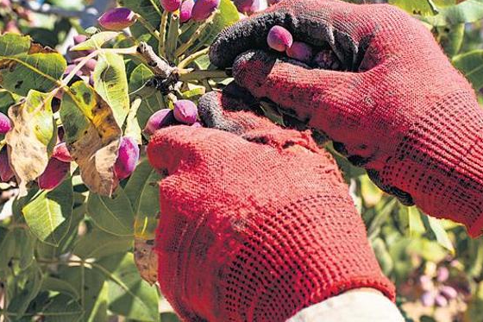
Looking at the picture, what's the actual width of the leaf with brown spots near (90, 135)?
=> 2.8 cm
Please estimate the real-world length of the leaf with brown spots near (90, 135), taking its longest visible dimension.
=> 6.0 cm
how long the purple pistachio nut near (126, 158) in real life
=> 2.2 cm
